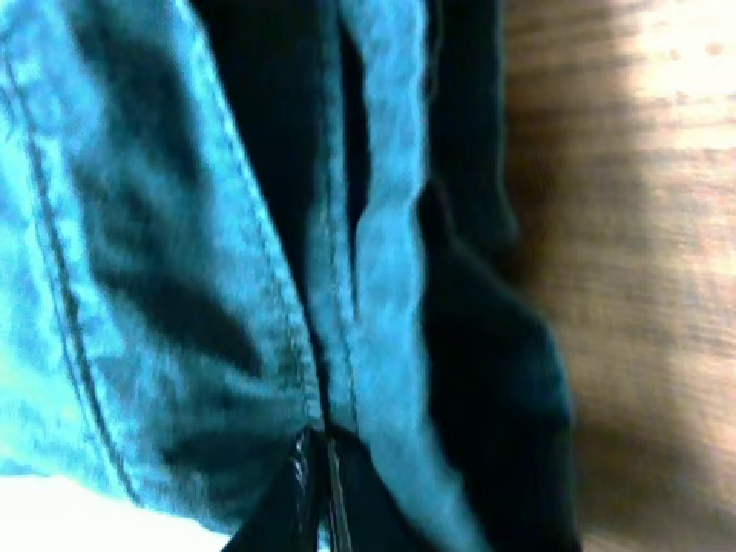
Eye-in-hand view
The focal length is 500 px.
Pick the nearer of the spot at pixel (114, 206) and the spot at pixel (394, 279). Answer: That's the spot at pixel (394, 279).
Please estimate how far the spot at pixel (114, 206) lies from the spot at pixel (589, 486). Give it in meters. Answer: Somewhere around 0.110 m.
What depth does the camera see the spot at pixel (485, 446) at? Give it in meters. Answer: 0.083 m, roughly.
